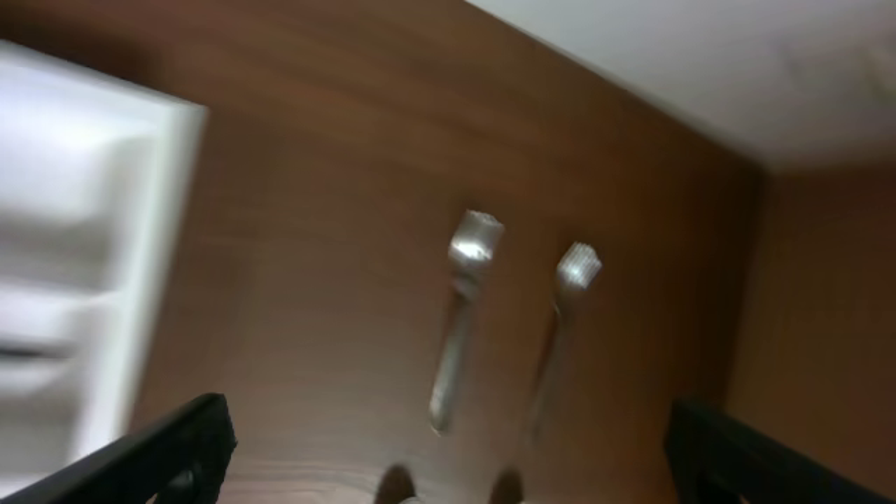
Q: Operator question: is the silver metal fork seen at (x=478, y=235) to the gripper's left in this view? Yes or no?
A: No
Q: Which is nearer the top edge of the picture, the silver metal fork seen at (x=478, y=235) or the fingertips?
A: The silver metal fork seen at (x=478, y=235)
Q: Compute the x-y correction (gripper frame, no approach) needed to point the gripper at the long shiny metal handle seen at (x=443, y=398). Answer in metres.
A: 0.002 m left, 0.208 m down
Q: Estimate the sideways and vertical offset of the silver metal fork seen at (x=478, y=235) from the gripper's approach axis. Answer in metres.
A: 0.028 m right, 0.083 m down
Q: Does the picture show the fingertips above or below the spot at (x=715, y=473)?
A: Above
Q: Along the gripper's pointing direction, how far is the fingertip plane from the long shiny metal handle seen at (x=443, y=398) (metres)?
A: 0.232 m
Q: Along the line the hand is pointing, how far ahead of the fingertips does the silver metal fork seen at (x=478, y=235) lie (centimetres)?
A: 29.8 cm
